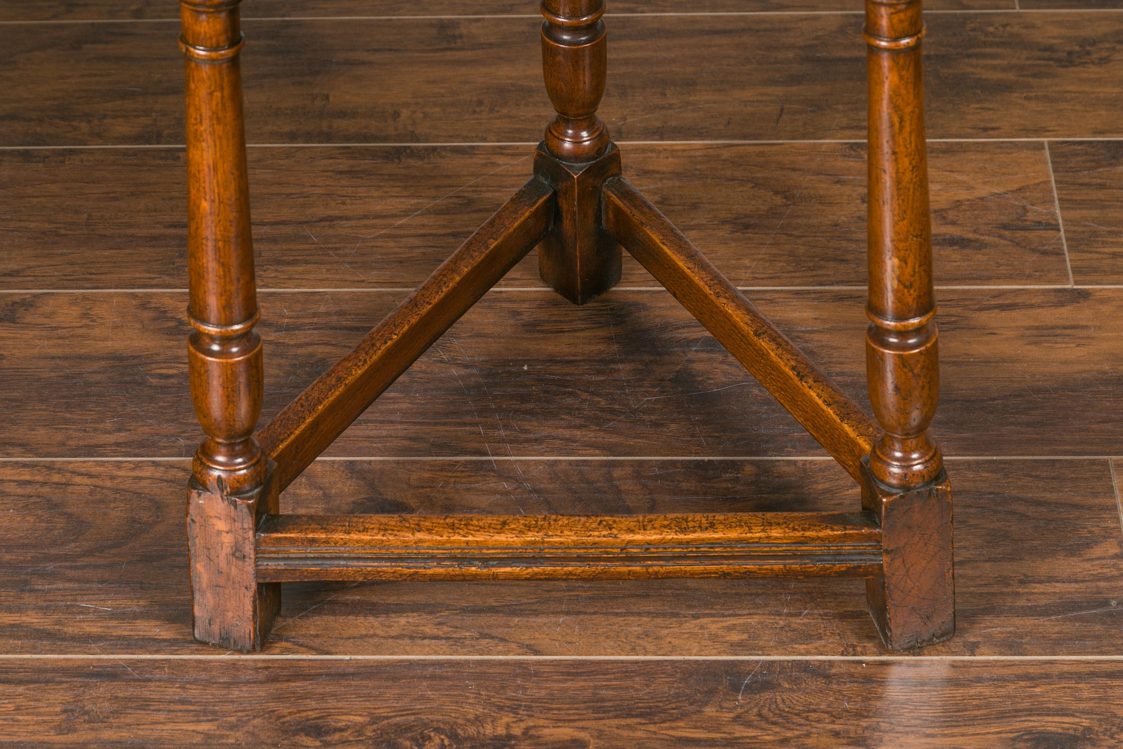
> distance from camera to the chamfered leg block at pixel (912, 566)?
1.540 meters
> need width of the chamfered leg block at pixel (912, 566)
0.053 meters
